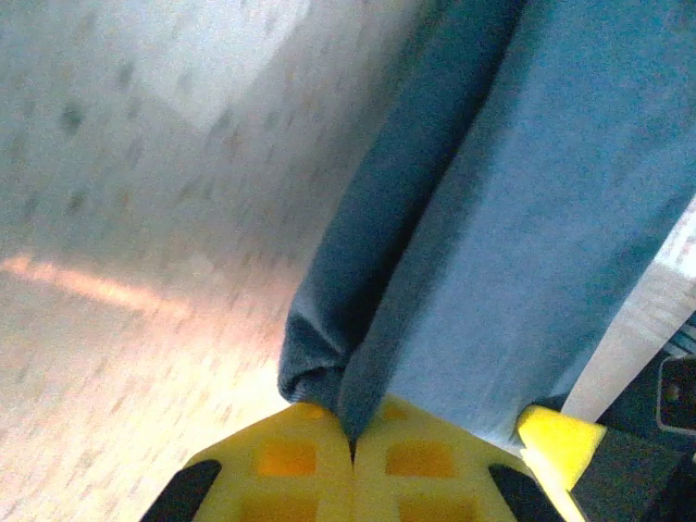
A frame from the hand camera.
Range to the point at 659,159, in centimeters? Just the number. 18.6
What's the camera's distance to the point at 491,301, in centimeters? Just the number. 16.2
Which is the closer of the two, the point at 665,262 or the point at 485,356? point at 485,356
distance from the point at 665,262 to the point at 4,402, in centimeters? Just the number. 43.3
Tell me the distance from the camera to the point at 4,173. Give it in centimeters. Just the number. 7.2
Which is the more faraway one, the point at 255,412 or the point at 4,402? point at 255,412
Compute the norm of the vector from the point at 659,159 to the point at 485,356. Give it in centimeters. Just the number. 11.8
Measure how far the point at 255,412 and the point at 491,301 are from each other. Give it in centimeters. Just the number. 9.6
